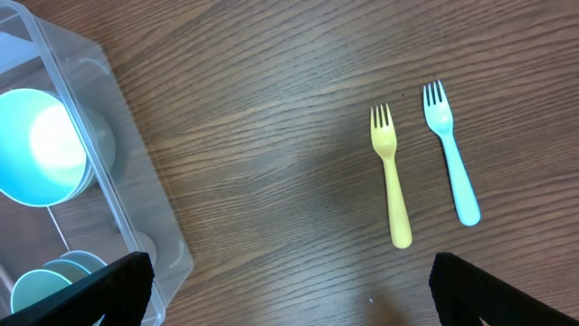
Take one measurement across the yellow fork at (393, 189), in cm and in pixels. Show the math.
Actual size ≈ 15.7 cm
Endpoints: (377, 107), (405, 247)
Apparent size = √((405 − 377)² + (247 − 107)²) = 143 px
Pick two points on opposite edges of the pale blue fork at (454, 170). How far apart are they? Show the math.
Actual size ≈ 15.8 cm
Endpoints: (429, 83), (470, 225)
Apparent size = √((470 − 429)² + (225 − 83)²) = 148 px
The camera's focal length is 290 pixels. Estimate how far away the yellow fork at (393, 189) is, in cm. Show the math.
Depth = focal length × actual size ÷ apparent size = 290 × 15.7 ÷ 143 = 31.8 cm
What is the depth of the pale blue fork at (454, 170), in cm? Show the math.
Depth = focal length × actual size ÷ apparent size = 290 × 15.8 ÷ 148 = 31.0 cm
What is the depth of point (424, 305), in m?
0.340
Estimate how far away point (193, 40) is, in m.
0.326
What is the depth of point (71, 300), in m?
0.063
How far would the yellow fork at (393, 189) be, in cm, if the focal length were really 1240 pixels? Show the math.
Depth = focal length × actual size ÷ apparent size = 1240 × 15.7 ÷ 143 = 136.1 cm
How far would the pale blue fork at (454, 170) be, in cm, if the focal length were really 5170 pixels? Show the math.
Depth = focal length × actual size ÷ apparent size = 5170 × 15.8 ÷ 148 = 551.9 cm
